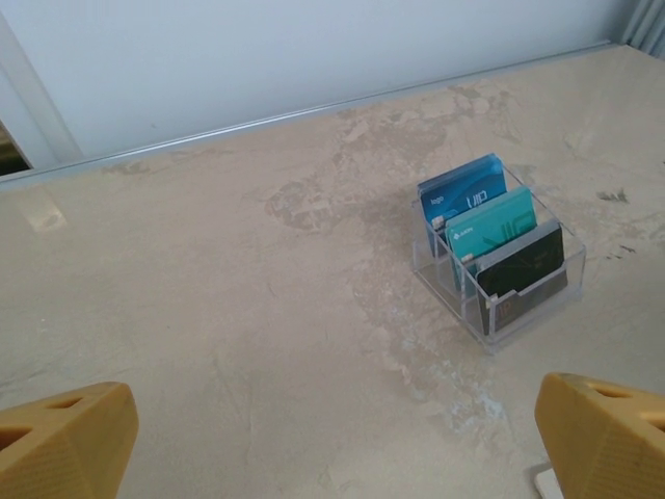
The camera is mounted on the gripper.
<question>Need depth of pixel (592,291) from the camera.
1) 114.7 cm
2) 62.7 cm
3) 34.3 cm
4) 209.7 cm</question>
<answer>3) 34.3 cm</answer>
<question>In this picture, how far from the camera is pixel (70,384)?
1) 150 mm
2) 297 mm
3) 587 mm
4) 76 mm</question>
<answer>2) 297 mm</answer>
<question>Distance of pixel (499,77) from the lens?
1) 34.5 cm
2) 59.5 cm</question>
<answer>2) 59.5 cm</answer>
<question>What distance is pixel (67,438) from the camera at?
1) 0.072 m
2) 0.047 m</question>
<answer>1) 0.072 m</answer>
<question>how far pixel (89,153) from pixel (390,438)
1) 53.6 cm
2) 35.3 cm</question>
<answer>1) 53.6 cm</answer>
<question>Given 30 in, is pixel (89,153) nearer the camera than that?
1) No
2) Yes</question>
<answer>2) Yes</answer>
